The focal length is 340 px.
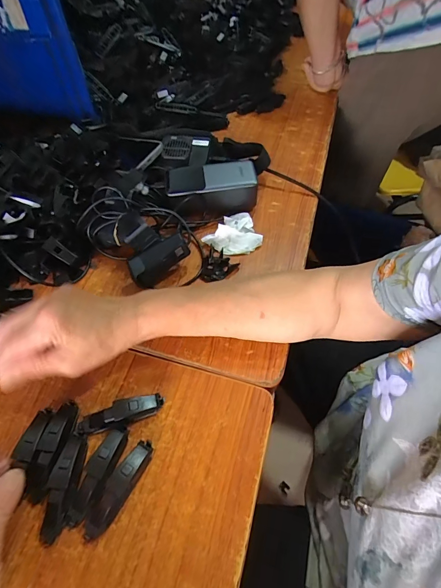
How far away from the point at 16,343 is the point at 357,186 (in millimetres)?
843

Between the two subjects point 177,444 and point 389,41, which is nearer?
point 177,444

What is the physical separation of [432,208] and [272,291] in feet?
2.41

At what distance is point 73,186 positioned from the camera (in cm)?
43.0

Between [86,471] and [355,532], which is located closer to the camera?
[355,532]

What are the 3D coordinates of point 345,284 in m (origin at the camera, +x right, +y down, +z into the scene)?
(0.124, -0.011, 0.327)

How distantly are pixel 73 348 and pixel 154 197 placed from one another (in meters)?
0.28

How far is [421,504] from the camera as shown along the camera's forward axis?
0.697 ft

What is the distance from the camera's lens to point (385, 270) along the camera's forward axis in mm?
286

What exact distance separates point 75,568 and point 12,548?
0.06 meters

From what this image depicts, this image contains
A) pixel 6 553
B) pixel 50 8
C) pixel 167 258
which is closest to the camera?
pixel 6 553

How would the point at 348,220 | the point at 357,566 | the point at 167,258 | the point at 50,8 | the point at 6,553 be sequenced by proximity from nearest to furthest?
the point at 357,566, the point at 6,553, the point at 167,258, the point at 50,8, the point at 348,220

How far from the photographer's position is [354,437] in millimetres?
413

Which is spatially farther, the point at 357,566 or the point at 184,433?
the point at 184,433

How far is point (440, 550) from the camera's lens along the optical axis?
19.6cm

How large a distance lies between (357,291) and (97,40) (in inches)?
25.27

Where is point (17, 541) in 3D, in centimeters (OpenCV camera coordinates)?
(-16.8, 20.4, 30.0)

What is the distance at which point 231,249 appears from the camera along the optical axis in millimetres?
454

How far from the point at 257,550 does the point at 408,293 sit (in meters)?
0.33

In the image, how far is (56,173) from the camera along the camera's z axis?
450 millimetres

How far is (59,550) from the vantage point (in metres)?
0.30

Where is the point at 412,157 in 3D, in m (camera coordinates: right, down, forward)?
(0.647, -0.461, 1.085)

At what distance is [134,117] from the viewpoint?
1.963 feet
